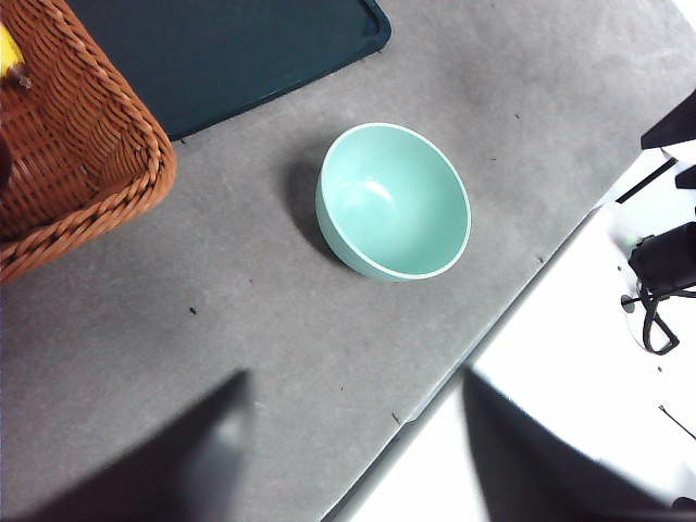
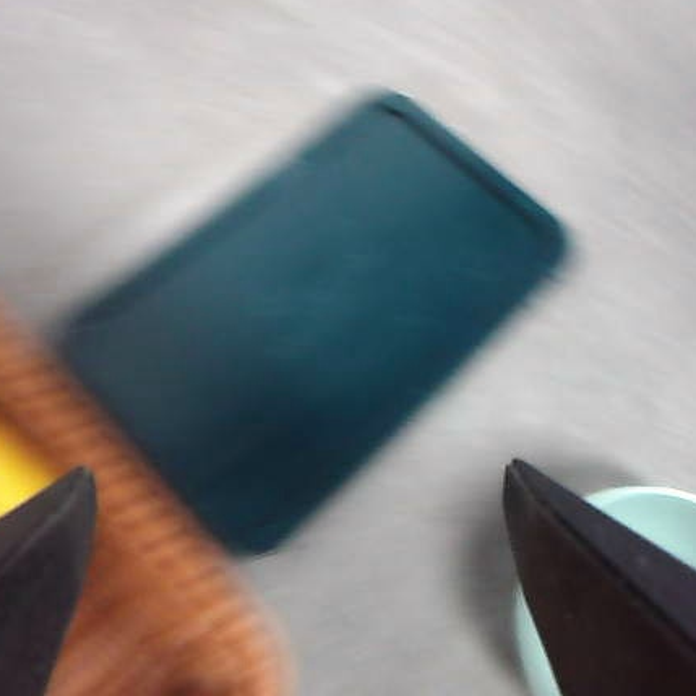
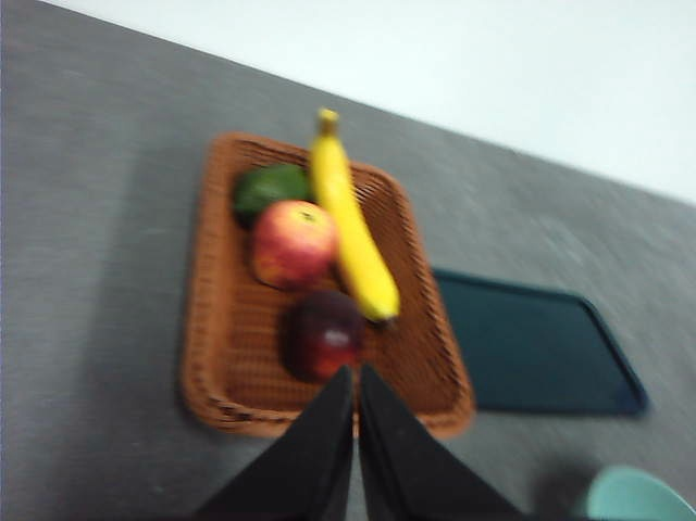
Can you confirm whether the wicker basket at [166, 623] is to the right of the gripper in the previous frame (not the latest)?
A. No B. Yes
A
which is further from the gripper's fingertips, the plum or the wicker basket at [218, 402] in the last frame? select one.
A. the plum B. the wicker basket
A
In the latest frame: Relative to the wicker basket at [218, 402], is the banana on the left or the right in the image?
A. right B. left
A
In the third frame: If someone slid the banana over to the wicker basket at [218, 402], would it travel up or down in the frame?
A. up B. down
B
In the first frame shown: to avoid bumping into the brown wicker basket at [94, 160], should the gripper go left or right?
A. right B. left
A
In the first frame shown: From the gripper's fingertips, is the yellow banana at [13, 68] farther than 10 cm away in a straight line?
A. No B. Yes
B
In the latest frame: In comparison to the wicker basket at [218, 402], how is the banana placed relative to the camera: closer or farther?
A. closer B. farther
B
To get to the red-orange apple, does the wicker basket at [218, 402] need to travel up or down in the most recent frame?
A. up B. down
A
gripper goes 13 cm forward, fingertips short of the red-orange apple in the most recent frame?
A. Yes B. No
A
